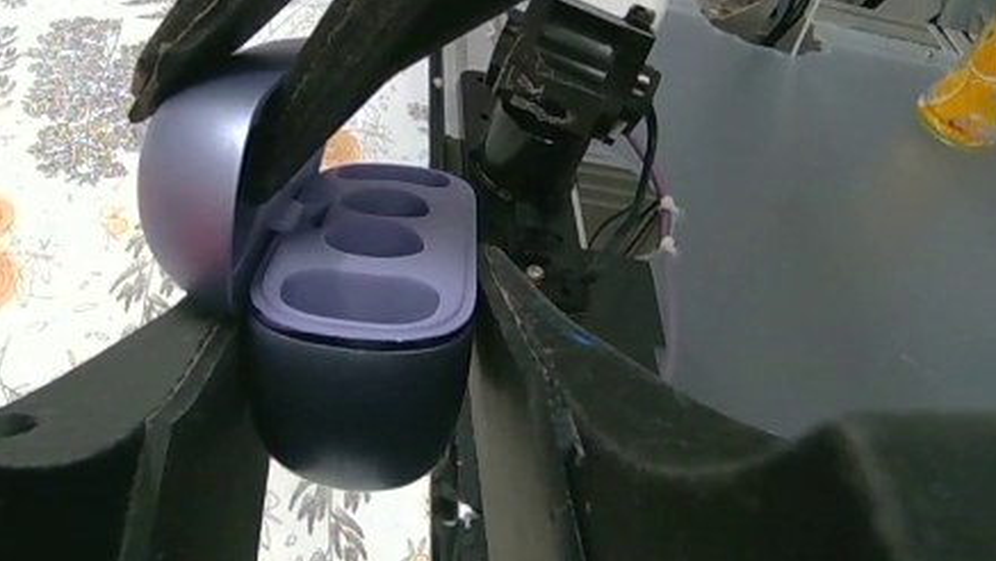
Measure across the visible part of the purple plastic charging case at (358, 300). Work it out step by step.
True size ≈ 5.2 cm
Endpoints: (224, 71), (444, 447)
Apparent size = √((444 - 224)² + (447 - 71)²) = 436 px
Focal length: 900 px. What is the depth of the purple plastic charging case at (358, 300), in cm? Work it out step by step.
Distance from the camera = focal length · true size / apparent size = 900 · 5.2 / 436 = 10.7 cm
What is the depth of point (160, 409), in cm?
7.9
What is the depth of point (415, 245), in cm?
11.9
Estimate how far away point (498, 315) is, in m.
0.108
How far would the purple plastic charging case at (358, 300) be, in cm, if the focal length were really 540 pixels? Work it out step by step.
Distance from the camera = focal length · true size / apparent size = 540 · 5.2 / 436 = 6.4 cm
